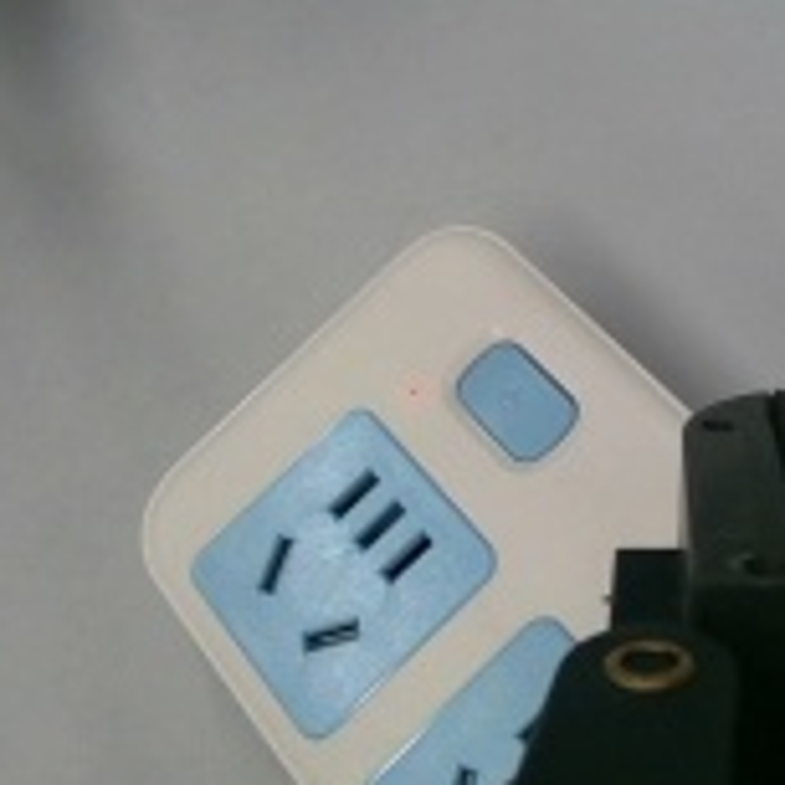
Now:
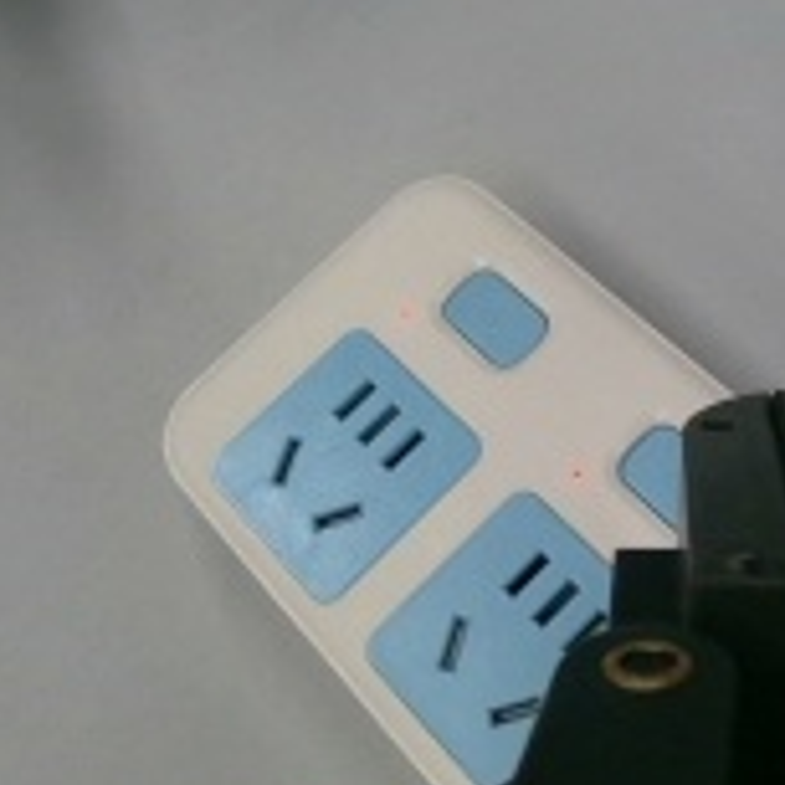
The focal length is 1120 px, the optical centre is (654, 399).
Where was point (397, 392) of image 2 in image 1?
[402, 488]
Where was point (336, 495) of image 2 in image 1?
[329, 609]
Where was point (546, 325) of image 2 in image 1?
[574, 412]
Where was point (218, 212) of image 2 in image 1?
[221, 248]
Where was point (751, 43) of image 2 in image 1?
out of view
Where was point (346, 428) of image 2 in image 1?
[343, 528]
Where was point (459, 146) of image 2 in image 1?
[484, 178]
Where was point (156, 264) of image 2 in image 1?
[154, 305]
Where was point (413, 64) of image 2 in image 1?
[436, 82]
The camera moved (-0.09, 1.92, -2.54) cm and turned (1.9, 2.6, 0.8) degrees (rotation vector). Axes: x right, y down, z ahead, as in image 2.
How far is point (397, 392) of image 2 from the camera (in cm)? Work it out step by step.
Same point in image 1: (402, 488)
Lens distortion: small
With the camera's turn undone = (402, 488) rotated by (-1.9, -2.6, -0.8) degrees = (349, 531)
Shift in y = 531 − 392 = 139 px
Pixels from centre = 531 − 399 = 132 px
Depth = (focal length × move down − pixels from centre × move ahead) / shift = (1120 × 1.92 − 132 × (-2.54)) / 139 = (2150.4 − (-335.28)) / 139 = 2485.68 / 139 = 17.9 cm
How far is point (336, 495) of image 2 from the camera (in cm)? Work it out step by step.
Same point in image 1: (329, 609)
Lens distortion: small
With the camera's turn undone = (329, 609) rotated by (-1.9, -2.6, -0.8) degrees = (274, 656)
Shift in y = 656 − 495 = 161 px
Pixels from centre = 656 − 399 = 257 px
Depth = (focal length × move down − pixels from centre × move ahead) / shift = (1120 × 1.92 − 257 × (-2.54)) / 161 = (2150.4 − (-652.78)) / 161 = 2803.18 / 161 = 17.4 cm
